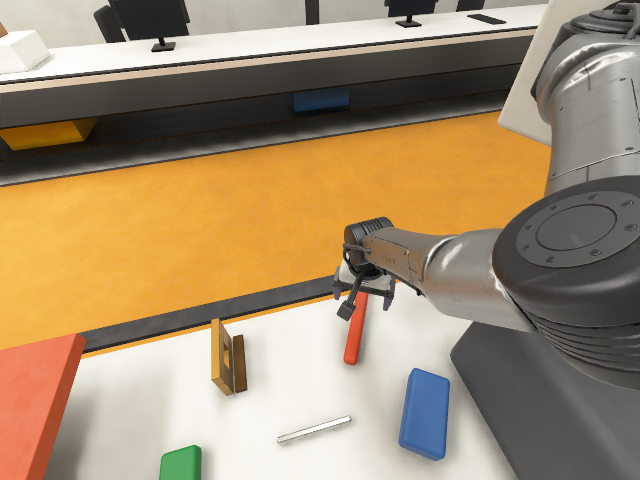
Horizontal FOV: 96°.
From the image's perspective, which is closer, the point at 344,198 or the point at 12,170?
the point at 344,198

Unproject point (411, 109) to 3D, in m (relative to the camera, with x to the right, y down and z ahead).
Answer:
(1.048, -1.495, 3.276)

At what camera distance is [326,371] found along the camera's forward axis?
0.598 metres

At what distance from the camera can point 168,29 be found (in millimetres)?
2388

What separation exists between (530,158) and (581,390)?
2795 mm

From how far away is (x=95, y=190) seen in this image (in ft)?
7.755

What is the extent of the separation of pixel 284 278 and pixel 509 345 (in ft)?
4.519

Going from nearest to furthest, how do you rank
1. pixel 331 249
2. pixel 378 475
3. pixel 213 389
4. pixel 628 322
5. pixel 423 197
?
1. pixel 628 322
2. pixel 378 475
3. pixel 213 389
4. pixel 331 249
5. pixel 423 197

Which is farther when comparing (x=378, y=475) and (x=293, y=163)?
(x=293, y=163)

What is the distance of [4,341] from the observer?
4.866ft

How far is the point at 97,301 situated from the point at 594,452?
6.742 ft

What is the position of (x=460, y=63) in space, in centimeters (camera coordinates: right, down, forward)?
(140.8, -176.9, 286.7)

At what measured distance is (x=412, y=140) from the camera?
277.8 cm

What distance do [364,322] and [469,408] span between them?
25.4cm

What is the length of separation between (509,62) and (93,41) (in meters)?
4.702

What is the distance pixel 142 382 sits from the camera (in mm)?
594

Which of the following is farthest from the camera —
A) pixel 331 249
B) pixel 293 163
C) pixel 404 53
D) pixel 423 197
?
pixel 404 53

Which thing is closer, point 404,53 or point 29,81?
point 29,81

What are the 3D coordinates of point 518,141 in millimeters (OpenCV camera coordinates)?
(1880, -933, 2710)

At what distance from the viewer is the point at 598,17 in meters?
0.341

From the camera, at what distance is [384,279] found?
522mm

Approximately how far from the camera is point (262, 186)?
2337 millimetres

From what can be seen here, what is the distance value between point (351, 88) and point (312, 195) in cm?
163.9
